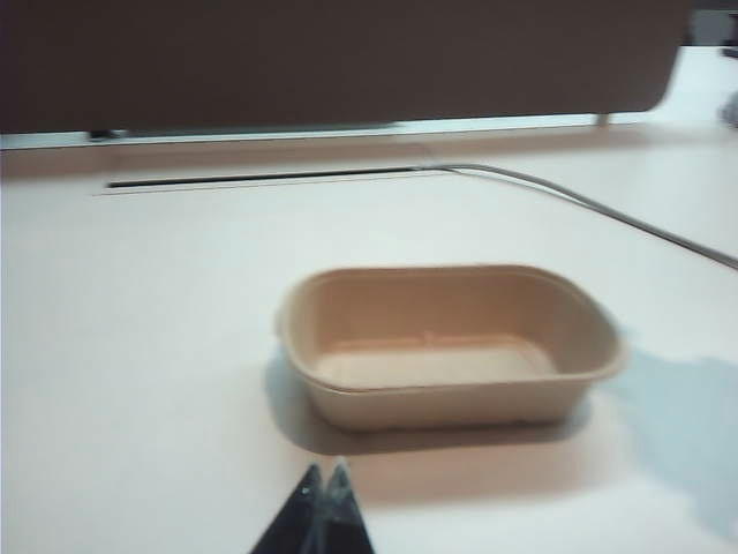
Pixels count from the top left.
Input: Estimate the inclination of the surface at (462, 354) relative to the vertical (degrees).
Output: 87
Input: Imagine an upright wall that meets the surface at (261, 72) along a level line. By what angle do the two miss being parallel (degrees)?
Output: 5
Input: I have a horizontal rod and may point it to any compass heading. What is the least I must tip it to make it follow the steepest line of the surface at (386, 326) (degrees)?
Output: 75
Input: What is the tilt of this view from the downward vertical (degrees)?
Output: 58
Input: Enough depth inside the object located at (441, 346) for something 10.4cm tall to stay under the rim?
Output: nope
